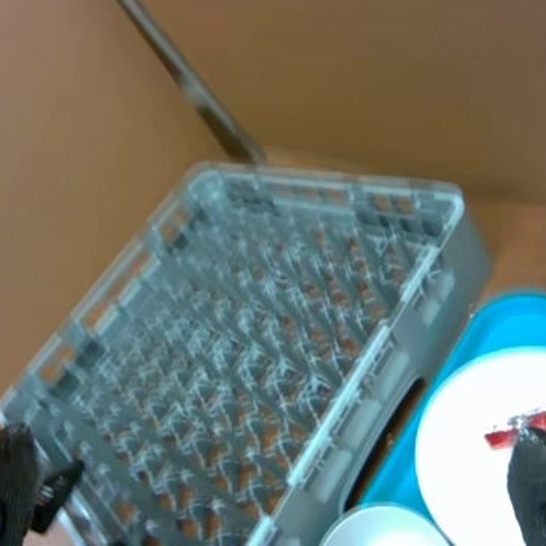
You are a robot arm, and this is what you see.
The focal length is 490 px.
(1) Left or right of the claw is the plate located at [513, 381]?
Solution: right
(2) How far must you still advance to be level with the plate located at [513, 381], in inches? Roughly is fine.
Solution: 11in
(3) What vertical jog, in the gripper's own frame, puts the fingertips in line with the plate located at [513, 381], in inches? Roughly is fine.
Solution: 8in down
